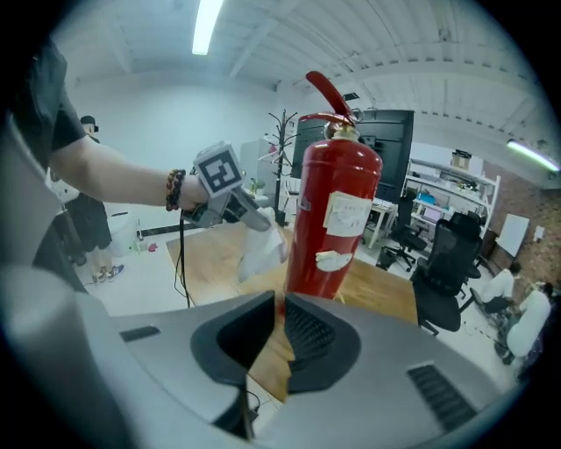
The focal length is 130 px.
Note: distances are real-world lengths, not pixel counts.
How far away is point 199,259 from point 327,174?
1.735 feet

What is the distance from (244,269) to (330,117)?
0.32 metres

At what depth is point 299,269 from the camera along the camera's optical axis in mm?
232

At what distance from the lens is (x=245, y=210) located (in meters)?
0.24

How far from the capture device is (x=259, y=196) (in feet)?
4.95

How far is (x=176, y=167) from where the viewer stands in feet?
5.38

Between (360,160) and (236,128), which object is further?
(236,128)

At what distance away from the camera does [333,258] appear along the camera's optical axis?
0.19m

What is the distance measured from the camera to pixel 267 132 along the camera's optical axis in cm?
222.5

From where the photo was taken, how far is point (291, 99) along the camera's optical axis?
2015mm

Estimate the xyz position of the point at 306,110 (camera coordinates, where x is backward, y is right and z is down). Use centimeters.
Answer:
(-224.2, 56.6, -235.2)

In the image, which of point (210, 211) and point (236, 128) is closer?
point (210, 211)

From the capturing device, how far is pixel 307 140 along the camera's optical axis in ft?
4.10

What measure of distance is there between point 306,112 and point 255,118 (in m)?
1.11

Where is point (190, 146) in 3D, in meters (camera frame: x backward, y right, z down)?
(-1.634, -1.353, -1.174)

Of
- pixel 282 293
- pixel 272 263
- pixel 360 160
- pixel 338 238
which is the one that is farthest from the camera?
pixel 282 293

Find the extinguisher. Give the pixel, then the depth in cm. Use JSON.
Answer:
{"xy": [332, 219], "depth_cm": 17.1}

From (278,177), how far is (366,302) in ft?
4.41
